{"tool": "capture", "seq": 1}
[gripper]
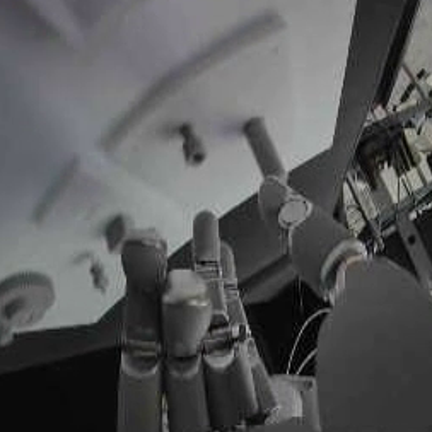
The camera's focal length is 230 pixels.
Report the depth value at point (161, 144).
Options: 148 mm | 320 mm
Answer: 148 mm
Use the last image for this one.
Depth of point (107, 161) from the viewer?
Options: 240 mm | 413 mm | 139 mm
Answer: 139 mm
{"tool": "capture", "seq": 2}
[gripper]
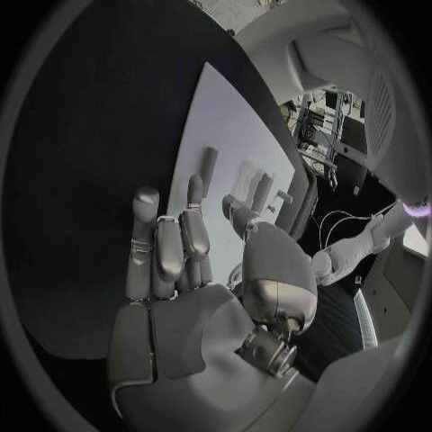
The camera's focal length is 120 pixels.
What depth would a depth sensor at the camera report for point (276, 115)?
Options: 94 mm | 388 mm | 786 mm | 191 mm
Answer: 191 mm
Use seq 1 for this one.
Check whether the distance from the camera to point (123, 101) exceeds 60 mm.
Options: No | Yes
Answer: Yes
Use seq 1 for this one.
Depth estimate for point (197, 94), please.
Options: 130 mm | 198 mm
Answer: 130 mm
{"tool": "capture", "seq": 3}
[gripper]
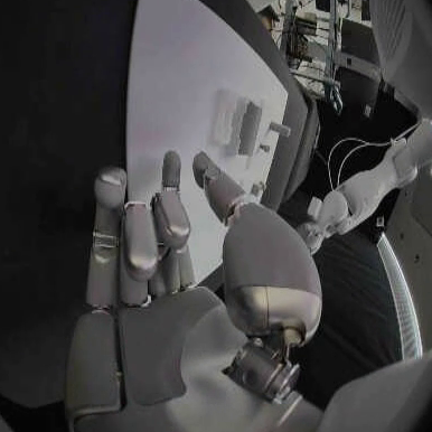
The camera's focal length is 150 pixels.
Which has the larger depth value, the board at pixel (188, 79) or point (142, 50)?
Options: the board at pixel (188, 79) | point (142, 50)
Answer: the board at pixel (188, 79)
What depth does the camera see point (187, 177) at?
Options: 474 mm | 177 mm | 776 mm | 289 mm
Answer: 177 mm
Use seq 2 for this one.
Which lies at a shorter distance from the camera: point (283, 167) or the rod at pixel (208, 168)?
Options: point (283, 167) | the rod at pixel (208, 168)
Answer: the rod at pixel (208, 168)
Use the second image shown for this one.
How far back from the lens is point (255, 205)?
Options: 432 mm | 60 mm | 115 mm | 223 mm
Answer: 223 mm
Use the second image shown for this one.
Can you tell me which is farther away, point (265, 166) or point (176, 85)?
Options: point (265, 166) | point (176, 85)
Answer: point (265, 166)
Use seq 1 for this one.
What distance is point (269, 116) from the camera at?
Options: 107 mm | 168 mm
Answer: 168 mm
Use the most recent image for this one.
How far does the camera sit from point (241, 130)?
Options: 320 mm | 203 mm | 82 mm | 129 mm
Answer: 203 mm
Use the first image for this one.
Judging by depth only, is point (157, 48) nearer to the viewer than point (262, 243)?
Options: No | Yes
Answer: Yes
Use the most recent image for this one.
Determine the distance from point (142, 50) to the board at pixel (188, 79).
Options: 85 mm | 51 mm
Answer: 51 mm
